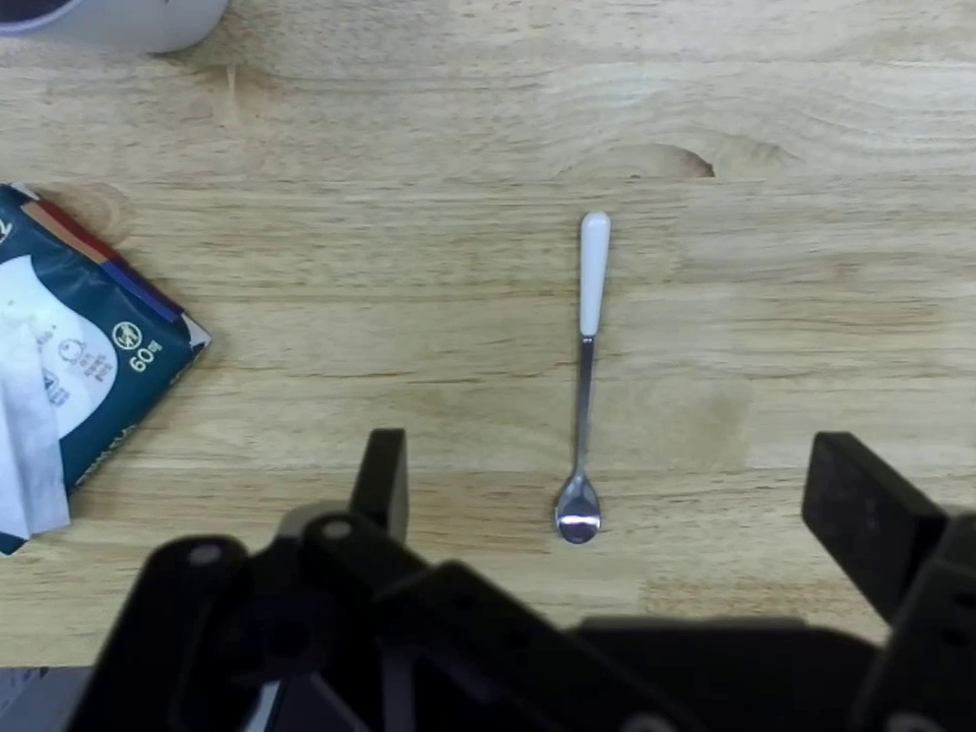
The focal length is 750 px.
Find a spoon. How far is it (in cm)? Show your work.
Pixel: (586, 376)
Edges: (577, 544), (588, 213)
Apparent size = √((588 - 577)² + (544 - 213)²) = 331 px
Physical size ≈ 17.1 cm
Depth = focal length × physical size / apparent size = 750 × 17.1 / 331 = 38.7 cm
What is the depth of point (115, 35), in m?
0.256
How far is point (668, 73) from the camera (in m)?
0.341
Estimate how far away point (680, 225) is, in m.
0.362
